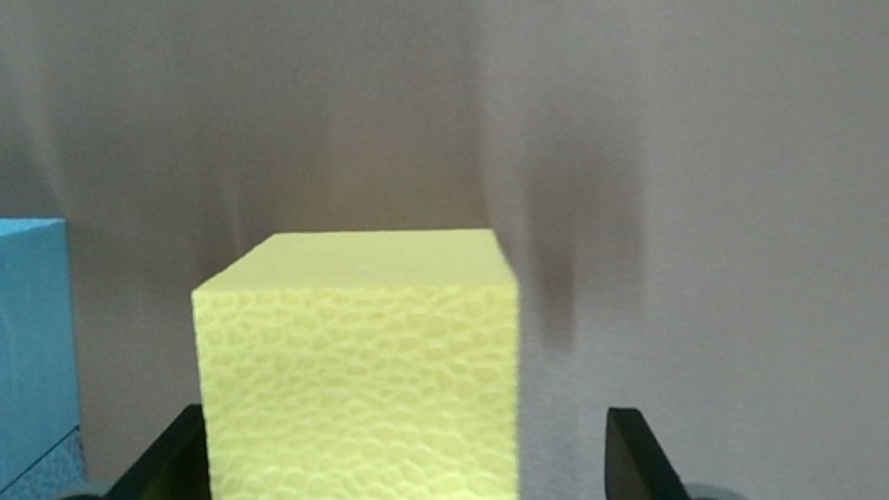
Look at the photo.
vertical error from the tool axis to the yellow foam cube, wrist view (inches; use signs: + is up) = +1.2
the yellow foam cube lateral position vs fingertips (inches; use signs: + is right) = -0.3
